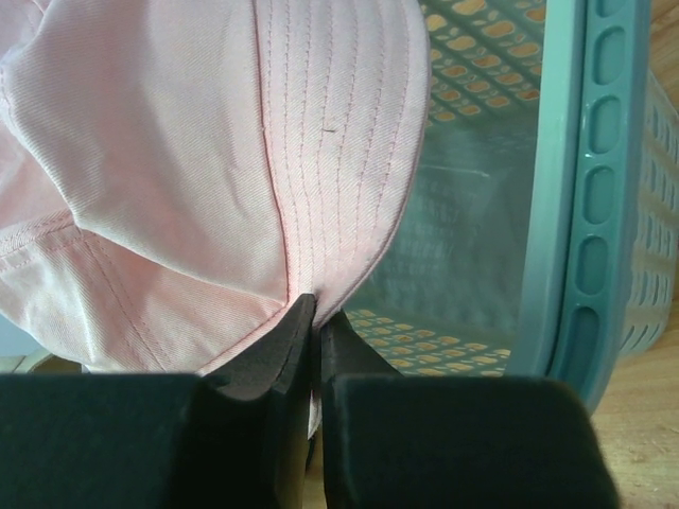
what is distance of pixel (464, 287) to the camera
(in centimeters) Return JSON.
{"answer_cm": 31.3}
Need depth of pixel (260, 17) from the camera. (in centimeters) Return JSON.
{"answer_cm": 14.1}
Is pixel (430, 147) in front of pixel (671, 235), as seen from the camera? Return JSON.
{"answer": false}
